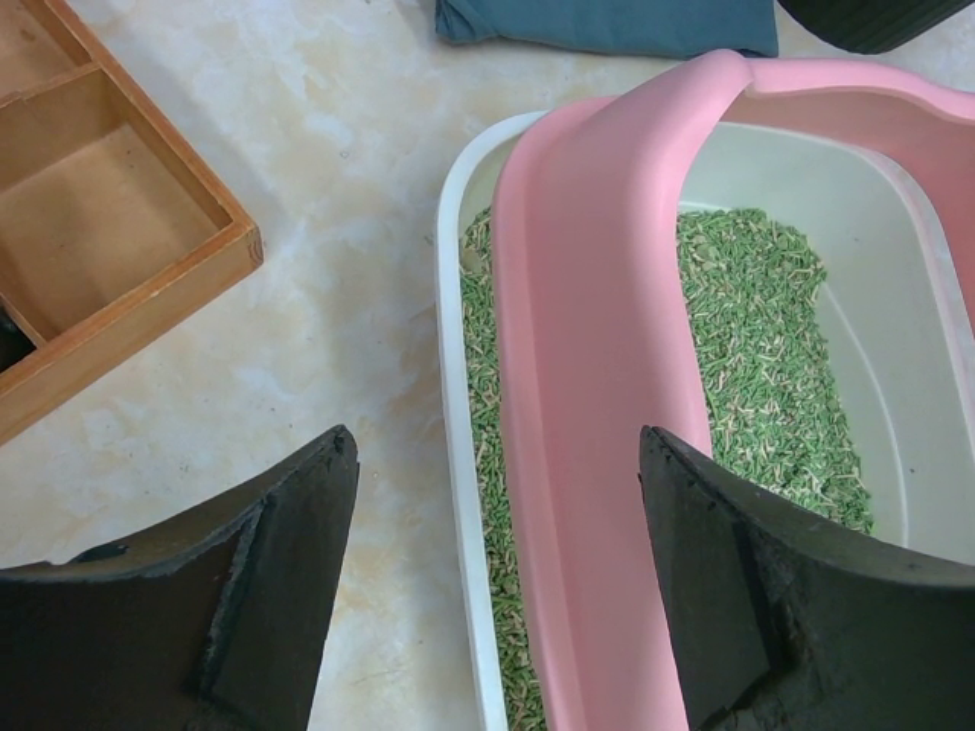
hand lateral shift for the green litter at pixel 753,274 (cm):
right 15
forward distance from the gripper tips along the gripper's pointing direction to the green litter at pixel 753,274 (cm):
19
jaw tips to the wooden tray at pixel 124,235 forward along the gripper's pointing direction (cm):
13
